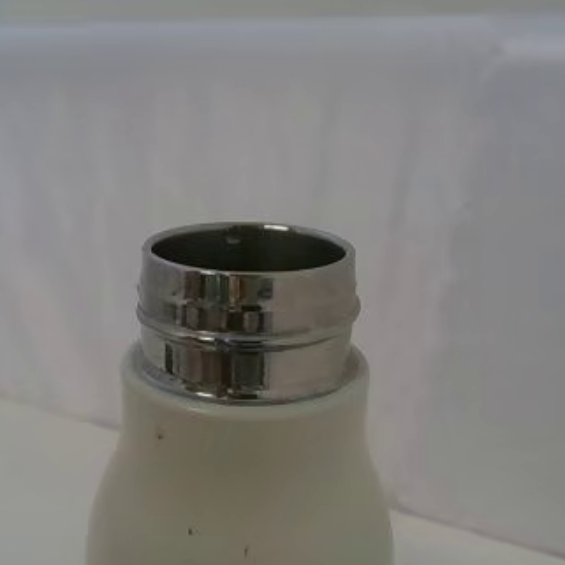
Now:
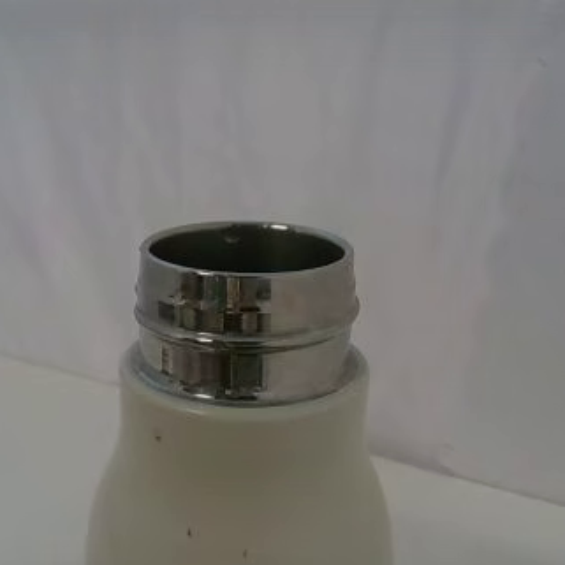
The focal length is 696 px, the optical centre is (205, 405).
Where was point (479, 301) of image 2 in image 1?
[434, 348]
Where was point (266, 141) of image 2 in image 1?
[232, 193]
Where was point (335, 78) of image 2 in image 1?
[296, 136]
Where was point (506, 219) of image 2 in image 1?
[457, 271]
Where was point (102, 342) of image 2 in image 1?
[77, 379]
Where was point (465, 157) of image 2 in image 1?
[418, 213]
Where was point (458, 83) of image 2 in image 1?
[410, 145]
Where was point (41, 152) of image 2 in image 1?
[18, 196]
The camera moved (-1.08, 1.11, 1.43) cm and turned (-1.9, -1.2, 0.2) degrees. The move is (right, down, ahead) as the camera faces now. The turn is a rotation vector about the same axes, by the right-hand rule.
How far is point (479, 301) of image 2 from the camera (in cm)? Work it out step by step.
In image 1: (434, 348)
Lens distortion: small
With the camera's turn undone = (434, 348) rotated by (1.9, 1.2, -0.2) degrees = (451, 323)
Shift in x = 451 - 479 = -28 px
Pixels from centre = 451 - 205 = 246 px
Depth = (focal length × move right - pixels from centre × move ahead) / shift = (696 × (-1.08) - 246 × 1.43) / (-28) = (-751.68 - 351.78) / (-28) = -1103.46 / (-28) = 39.4 cm
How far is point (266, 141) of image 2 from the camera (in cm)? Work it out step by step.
In image 1: (232, 193)
Lens distortion: small
With the camera's turn undone = (232, 193) rotated by (1.9, 1.2, -0.2) degrees = (246, 167)
Shift in y = 167 - 141 = 26 px
Pixels from centre = 167 - 405 = -238 px
Depth = (focal length × move down - pixels from centre × move ahead) / shift = (696 × 1.11 - (-238) × 1.43) / 26 = (772.56 - (-340.34)) / 26 = 1112.9 / 26 = 42.8 cm
